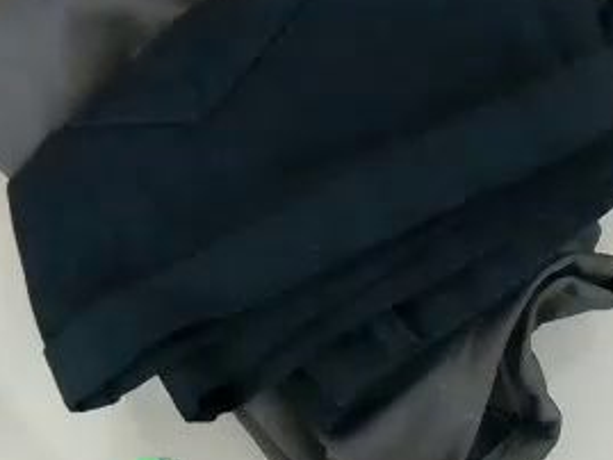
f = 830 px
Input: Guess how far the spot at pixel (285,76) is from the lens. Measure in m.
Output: Looks like 0.319 meters.
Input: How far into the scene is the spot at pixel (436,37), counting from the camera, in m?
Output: Approximately 0.300 meters.
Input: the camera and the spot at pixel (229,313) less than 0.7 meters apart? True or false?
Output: True.
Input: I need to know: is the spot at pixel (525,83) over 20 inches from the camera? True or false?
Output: False.
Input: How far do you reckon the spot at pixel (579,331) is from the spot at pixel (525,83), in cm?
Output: About 17.0 centimeters, straight-line.
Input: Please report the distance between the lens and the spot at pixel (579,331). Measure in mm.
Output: 398 millimeters from the camera.
